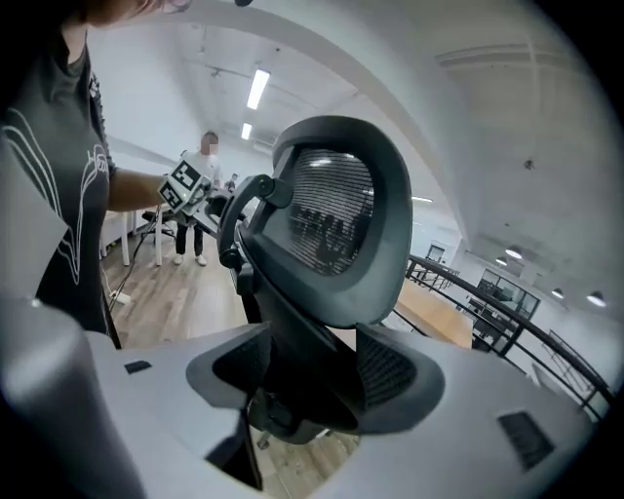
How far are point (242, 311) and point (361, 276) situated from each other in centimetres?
155.0

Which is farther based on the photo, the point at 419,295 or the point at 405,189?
the point at 419,295

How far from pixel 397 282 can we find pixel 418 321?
1.00m

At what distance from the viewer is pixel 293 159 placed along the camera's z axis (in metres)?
0.14

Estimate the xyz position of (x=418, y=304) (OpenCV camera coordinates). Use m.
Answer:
(0.818, 0.405, 0.948)

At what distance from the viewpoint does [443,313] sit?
0.89m

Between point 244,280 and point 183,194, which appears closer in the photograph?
point 244,280

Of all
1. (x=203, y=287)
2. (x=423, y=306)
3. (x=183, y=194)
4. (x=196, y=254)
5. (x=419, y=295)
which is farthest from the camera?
(x=196, y=254)

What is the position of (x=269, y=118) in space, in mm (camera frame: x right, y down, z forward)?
(-1177, -3712, 3170)

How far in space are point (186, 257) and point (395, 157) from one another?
258.3 centimetres

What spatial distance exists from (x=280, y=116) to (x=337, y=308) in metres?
4.74

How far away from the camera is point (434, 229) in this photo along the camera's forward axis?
482.7cm

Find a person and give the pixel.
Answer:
(182, 238)

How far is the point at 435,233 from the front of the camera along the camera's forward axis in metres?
4.85

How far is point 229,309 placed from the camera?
130.6 centimetres

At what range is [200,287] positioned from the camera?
1416 millimetres

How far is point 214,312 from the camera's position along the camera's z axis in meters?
1.19

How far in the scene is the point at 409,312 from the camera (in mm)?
847
